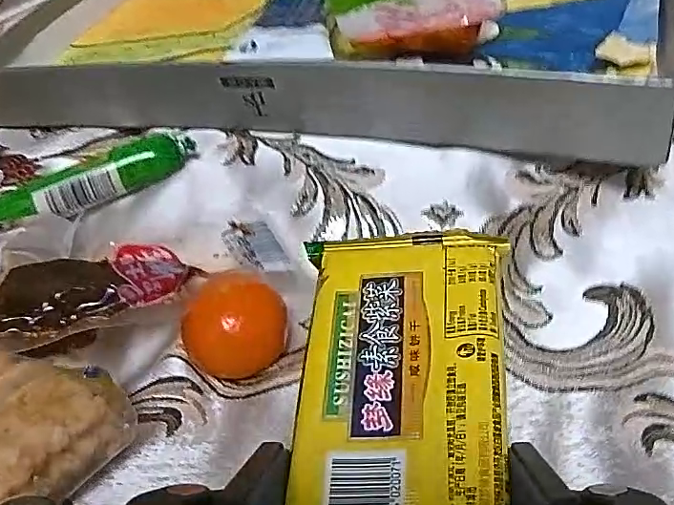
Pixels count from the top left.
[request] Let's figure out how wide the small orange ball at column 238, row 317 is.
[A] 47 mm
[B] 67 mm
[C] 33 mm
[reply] C
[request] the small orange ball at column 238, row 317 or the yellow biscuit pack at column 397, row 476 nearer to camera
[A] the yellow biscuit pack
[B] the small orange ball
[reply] A
